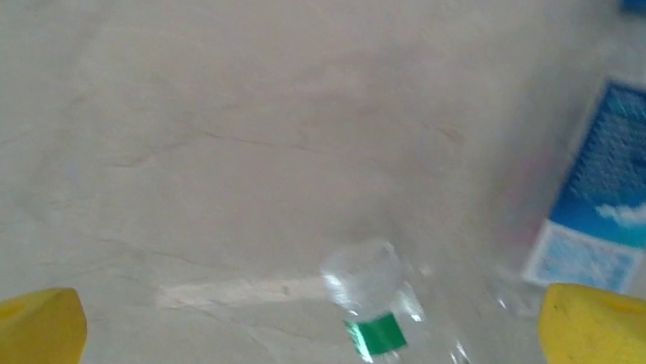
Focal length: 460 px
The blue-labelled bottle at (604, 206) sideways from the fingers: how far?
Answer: 120 mm to the right, approximately.
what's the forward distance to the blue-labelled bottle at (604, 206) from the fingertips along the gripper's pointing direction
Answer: 84 mm more.
